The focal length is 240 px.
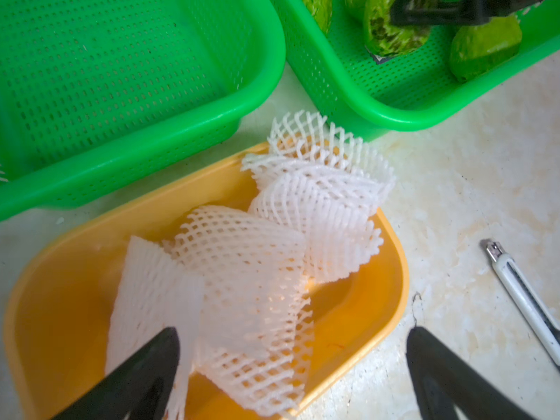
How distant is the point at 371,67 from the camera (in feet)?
1.010

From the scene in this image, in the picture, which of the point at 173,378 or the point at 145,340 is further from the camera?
the point at 145,340

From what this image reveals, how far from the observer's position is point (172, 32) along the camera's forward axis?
0.274m

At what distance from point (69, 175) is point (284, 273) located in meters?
0.136

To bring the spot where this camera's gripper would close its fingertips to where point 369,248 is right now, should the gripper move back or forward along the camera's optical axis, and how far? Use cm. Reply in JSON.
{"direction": "forward", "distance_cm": 5.6}

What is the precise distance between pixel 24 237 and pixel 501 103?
582 millimetres

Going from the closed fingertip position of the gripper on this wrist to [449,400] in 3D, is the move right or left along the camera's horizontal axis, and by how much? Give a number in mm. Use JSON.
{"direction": "right", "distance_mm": 47}

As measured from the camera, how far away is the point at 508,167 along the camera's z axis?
0.996 ft

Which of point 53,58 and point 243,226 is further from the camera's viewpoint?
point 53,58

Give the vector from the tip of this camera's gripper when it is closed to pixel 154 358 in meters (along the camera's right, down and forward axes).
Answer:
(-0.048, -0.002, -0.013)

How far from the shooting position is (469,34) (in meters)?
0.282

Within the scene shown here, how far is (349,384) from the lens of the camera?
0.703 ft

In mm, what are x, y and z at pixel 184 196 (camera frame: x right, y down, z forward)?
(-73, -10, 186)

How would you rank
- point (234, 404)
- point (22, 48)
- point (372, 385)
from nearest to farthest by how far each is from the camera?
point (234, 404) → point (372, 385) → point (22, 48)

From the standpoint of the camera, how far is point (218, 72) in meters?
0.266

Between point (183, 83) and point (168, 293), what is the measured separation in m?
0.210

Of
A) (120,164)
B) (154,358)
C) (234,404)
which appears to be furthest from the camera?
(234,404)

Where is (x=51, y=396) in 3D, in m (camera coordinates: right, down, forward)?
(-0.133, 0.102, 0.146)

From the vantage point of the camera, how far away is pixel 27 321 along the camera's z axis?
151 millimetres

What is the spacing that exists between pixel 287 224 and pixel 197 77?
0.200 m

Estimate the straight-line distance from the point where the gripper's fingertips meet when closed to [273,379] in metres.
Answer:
0.069

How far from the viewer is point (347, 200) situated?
0.153m

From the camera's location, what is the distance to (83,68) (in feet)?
0.814

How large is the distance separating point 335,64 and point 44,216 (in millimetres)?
272

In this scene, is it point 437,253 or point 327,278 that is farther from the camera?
point 437,253

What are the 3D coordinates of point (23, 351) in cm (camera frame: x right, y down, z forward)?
(-14.7, 7.6, 14.4)

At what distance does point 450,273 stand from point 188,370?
270mm
